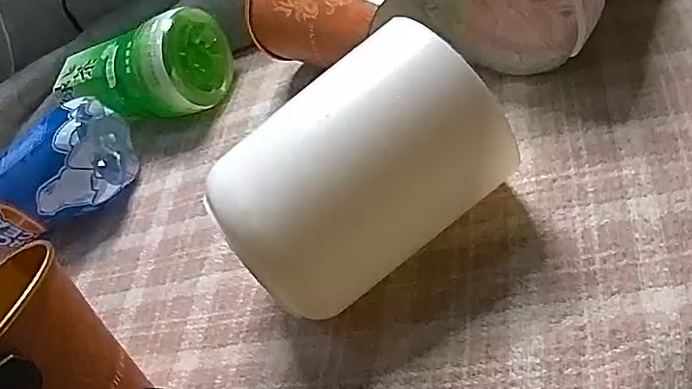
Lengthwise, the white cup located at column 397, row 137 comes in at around 0.09m.
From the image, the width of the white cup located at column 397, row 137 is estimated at 0.07m.
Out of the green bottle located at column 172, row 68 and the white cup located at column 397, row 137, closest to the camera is the white cup.
